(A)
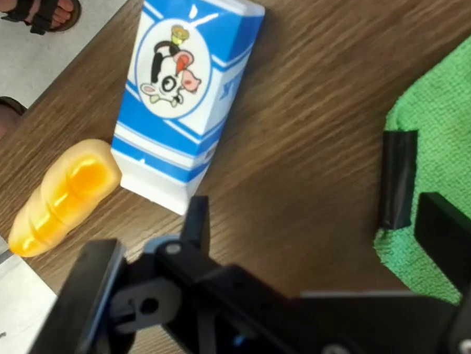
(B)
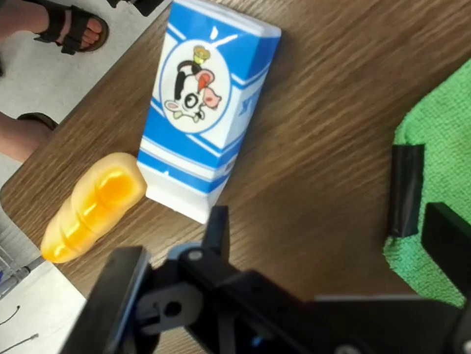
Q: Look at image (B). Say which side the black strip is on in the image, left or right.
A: right
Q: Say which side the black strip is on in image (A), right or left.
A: right
